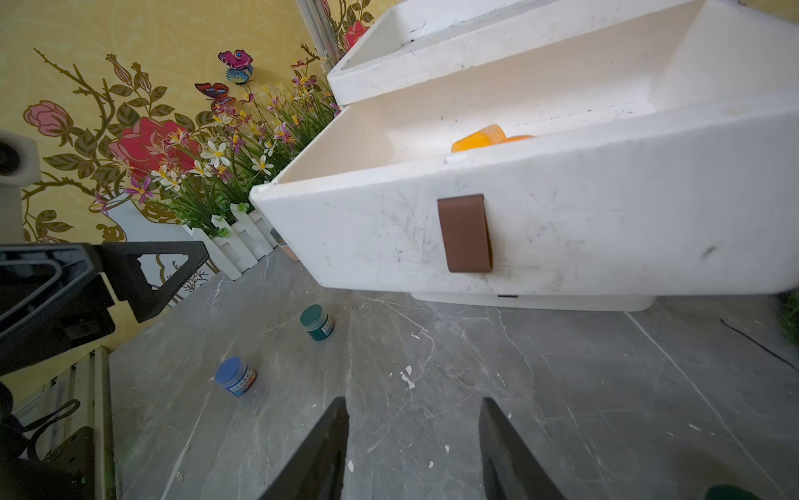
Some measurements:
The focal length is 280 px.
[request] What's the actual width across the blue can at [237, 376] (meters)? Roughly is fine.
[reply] Looks like 0.04 meters.
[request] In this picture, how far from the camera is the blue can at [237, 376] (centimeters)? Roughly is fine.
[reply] Its depth is about 33 centimeters.
